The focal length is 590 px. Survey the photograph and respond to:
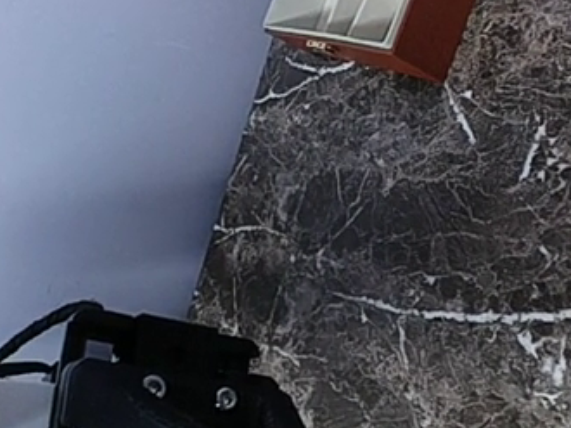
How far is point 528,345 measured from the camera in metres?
0.332

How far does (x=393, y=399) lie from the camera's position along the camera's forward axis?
0.408 meters

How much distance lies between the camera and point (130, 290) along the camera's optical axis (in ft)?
2.395

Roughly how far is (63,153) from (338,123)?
1.084 feet

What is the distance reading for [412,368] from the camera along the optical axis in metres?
0.402

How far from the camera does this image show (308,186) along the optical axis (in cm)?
57.3

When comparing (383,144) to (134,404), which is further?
(383,144)

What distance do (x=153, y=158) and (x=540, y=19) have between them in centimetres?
49.2

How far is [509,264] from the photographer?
1.181 ft

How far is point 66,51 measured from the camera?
0.650 m

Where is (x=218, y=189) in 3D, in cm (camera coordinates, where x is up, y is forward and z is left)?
(3.2, 77.4, 8.7)

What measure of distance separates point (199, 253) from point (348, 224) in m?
0.315

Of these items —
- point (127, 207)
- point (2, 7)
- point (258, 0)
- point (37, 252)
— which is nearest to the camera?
point (2, 7)

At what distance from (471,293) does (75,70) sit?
1.691ft

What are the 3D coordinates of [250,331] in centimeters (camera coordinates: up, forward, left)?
(-11.9, 59.3, 3.5)

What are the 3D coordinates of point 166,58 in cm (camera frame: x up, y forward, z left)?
(19.5, 71.3, 14.5)

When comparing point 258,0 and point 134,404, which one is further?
point 258,0

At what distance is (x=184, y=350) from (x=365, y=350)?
0.291 m

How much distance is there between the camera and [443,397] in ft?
1.221

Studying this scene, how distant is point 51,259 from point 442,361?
48.7 centimetres

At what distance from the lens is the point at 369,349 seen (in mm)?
444

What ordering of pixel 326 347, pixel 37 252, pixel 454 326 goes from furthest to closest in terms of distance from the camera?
pixel 37 252
pixel 326 347
pixel 454 326

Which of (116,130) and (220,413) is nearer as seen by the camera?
(220,413)
